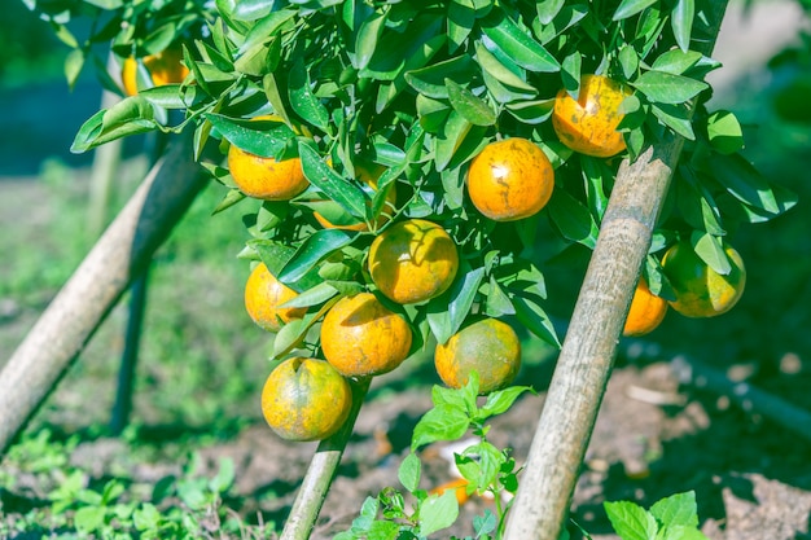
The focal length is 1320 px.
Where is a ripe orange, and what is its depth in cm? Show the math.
Pixel: (413, 260)
Endpoints: (369, 272), (456, 250)
Apparent span = √((456 - 369)² + (272 - 250)²) = 90 px
Real span ≈ 6.6 cm
Depth = focal length · real span / apparent span = 1320 · 6.6 / 90 = 96.8 cm
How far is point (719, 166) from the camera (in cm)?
108.9
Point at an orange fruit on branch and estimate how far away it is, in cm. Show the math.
Pixel: (364, 337)
Endpoints: (321, 324), (410, 350)
Apparent span = √((410 - 321)² + (350 - 324)²) = 93 px
Real span ≈ 6.9 cm
Depth = focal length · real span / apparent span = 1320 · 6.9 / 93 = 97.9 cm
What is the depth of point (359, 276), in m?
1.018
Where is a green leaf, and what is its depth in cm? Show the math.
Pixel: (254, 134)
Endpoints: (206, 119), (290, 140)
Apparent span = √((290 - 206)² + (140 - 119)²) = 87 px
Real span ≈ 6.5 cm
Depth = focal length · real span / apparent span = 1320 · 6.5 / 87 = 98.6 cm
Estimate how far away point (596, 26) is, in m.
0.986
